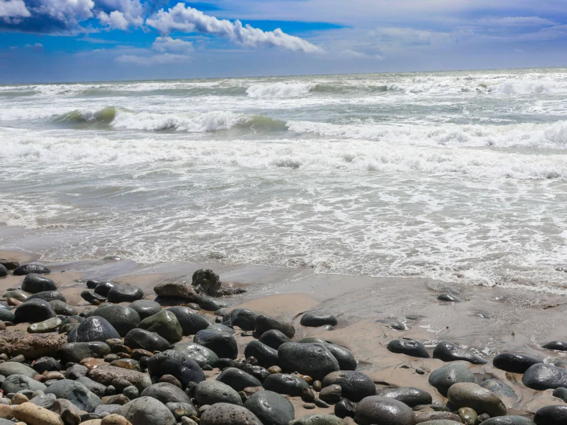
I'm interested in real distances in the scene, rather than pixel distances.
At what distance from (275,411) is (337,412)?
0.44 metres

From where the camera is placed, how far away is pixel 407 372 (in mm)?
3892

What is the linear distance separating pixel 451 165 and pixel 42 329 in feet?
31.8

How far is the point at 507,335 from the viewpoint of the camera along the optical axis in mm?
4414

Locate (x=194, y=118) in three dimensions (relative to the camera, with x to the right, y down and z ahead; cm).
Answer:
(-385, -403, 2194)

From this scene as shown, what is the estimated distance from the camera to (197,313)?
4.82 metres

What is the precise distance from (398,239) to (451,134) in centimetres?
1006

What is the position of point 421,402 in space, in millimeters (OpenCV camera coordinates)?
(923, 1273, 3412)

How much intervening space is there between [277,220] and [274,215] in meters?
0.32

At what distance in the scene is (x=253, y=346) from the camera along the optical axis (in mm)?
4023

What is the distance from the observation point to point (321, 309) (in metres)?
5.08

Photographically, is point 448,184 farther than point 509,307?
Yes

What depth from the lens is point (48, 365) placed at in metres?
3.69

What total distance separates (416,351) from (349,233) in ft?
10.3

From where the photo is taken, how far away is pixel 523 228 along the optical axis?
23.3 ft

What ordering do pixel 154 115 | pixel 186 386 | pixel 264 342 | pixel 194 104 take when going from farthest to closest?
pixel 194 104 → pixel 154 115 → pixel 264 342 → pixel 186 386

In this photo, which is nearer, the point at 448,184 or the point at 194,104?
the point at 448,184

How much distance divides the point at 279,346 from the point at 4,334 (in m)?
2.14

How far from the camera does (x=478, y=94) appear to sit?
3000cm

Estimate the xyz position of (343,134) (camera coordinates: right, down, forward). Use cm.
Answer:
(210, -272, 1784)

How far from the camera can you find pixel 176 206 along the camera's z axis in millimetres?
8977

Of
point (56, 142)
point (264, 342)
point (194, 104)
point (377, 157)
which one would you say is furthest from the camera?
point (194, 104)

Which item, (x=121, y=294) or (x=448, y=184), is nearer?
(x=121, y=294)
